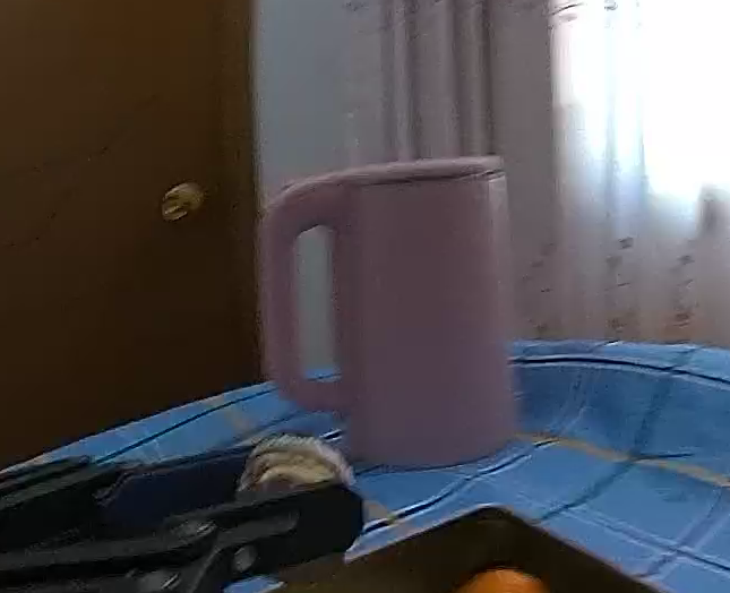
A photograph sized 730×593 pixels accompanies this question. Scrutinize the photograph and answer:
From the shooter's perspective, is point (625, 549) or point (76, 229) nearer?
point (625, 549)

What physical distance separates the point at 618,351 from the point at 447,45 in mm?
667

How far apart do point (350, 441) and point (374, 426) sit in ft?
0.099

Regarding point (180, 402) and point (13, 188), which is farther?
point (180, 402)

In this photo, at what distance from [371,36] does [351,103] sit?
108mm

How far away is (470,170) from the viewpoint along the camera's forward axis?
18.47 inches

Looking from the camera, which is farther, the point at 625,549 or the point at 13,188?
the point at 13,188

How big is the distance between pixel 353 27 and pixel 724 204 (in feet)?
2.410

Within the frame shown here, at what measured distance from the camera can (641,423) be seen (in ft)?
1.487

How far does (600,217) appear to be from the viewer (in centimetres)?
110.6

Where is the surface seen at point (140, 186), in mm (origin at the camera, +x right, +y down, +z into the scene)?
(-382, -195, 1122)

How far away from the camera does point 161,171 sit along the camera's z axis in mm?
1132

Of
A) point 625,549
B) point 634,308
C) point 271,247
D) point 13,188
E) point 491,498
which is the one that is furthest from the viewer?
point 634,308

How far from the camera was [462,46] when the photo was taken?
1.039 m

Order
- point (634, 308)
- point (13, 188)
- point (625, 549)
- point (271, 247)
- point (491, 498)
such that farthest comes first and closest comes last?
point (634, 308) → point (13, 188) → point (271, 247) → point (491, 498) → point (625, 549)

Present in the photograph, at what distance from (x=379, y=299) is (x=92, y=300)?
0.788 m

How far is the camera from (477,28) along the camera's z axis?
1.050 meters

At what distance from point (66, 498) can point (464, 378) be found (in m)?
0.341

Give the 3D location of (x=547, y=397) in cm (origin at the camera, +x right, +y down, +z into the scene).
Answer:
(14.6, 8.1, 54.0)

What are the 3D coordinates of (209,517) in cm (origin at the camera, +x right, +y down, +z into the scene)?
(-3.8, 4.8, 15.3)

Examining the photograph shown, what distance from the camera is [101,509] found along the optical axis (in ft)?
0.616

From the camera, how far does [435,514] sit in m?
0.407

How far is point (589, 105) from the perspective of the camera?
1.090 metres
